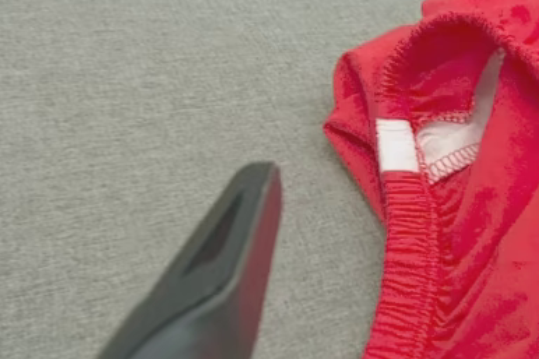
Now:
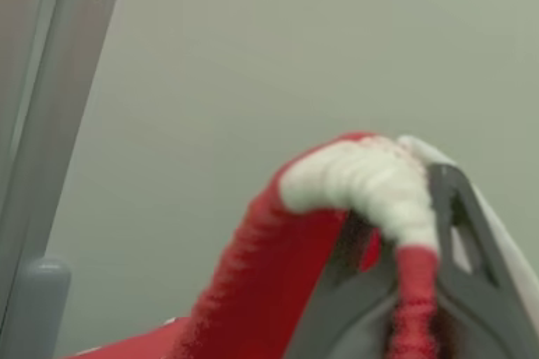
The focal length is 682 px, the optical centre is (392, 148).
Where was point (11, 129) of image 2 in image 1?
out of view
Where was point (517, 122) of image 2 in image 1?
out of view
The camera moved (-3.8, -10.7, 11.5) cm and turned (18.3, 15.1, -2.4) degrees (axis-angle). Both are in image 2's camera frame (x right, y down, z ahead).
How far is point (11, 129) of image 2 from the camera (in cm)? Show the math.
In image 1: out of view, so can't triangulate
Estimated depth ≈ 49.8 cm
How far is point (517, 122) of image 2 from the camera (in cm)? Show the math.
In image 1: out of view, so can't triangulate
Estimated depth ≈ 82.1 cm
